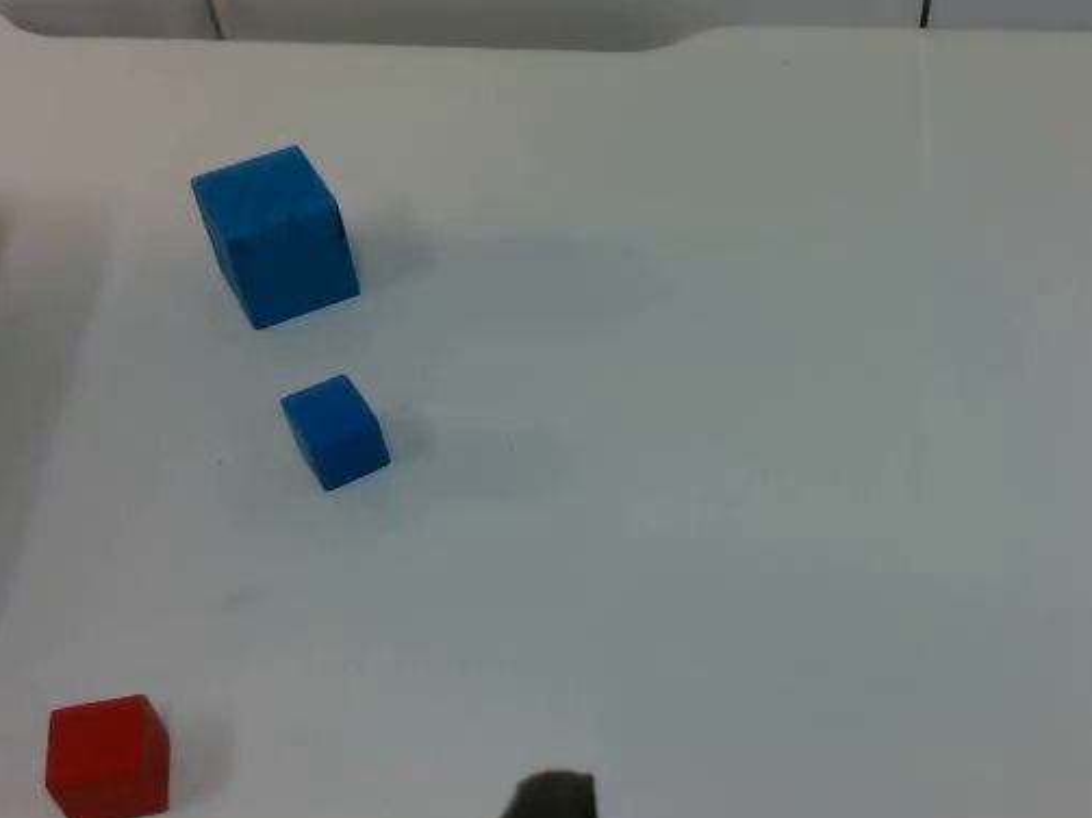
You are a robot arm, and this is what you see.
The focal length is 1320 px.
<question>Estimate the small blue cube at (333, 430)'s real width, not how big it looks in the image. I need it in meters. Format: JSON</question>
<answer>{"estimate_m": 0.032}</answer>
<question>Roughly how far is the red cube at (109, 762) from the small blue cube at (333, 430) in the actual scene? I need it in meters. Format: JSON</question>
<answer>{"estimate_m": 0.150}</answer>
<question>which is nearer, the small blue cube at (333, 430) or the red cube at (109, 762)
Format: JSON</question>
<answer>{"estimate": "red cube"}</answer>
